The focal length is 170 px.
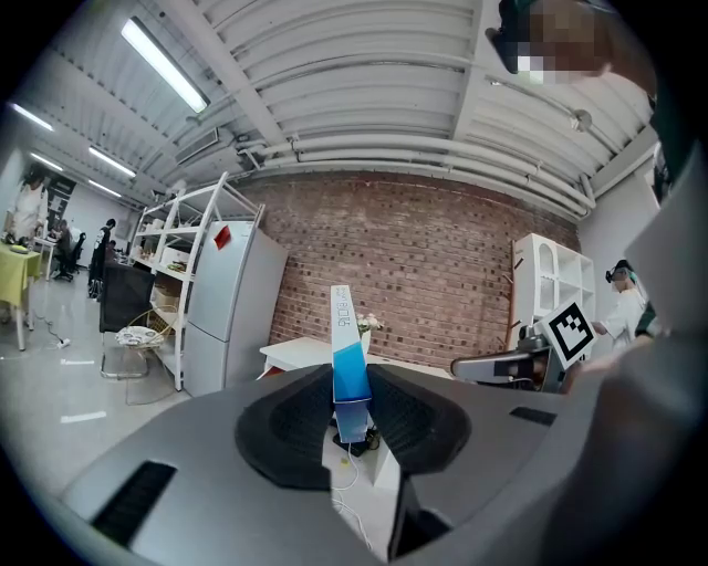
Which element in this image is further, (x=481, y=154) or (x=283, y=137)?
(x=283, y=137)

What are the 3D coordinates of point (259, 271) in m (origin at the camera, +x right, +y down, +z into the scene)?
(-0.722, -0.105, 1.221)

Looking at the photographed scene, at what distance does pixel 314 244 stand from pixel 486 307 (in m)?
1.691

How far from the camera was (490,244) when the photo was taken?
4.260 ft

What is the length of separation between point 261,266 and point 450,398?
4.627 feet

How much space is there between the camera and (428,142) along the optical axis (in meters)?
1.109

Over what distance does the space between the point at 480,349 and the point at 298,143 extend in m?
2.603

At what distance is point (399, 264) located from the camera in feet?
4.684

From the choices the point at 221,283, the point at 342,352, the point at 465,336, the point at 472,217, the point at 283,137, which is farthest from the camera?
the point at 283,137

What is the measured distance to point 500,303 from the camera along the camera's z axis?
120.5cm

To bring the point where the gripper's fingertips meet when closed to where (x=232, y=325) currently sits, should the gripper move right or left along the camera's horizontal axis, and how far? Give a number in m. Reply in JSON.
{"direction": "left", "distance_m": 0.839}

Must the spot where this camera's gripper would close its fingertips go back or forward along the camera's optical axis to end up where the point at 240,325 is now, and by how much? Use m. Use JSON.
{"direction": "forward", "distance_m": 0.986}

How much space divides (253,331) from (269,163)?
1.903 metres

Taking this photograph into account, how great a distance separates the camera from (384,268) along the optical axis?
1.448 meters

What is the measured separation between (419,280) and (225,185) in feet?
6.537

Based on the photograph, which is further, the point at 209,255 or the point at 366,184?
the point at 366,184

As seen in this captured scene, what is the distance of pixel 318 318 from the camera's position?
1.483m

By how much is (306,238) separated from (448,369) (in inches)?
70.48

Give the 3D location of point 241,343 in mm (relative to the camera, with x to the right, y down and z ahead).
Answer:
(-844, 451, 1122)

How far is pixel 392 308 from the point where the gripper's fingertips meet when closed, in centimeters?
132.3

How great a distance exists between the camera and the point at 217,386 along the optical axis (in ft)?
3.044

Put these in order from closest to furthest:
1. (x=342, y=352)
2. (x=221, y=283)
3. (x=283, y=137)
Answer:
(x=342, y=352), (x=221, y=283), (x=283, y=137)

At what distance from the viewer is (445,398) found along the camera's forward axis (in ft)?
0.179

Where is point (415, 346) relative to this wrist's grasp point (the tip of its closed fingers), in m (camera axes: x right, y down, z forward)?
(0.521, 0.460, 1.186)

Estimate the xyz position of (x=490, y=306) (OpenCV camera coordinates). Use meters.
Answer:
(1.220, 0.194, 1.221)

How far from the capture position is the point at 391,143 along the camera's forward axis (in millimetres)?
1216

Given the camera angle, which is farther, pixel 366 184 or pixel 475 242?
pixel 366 184
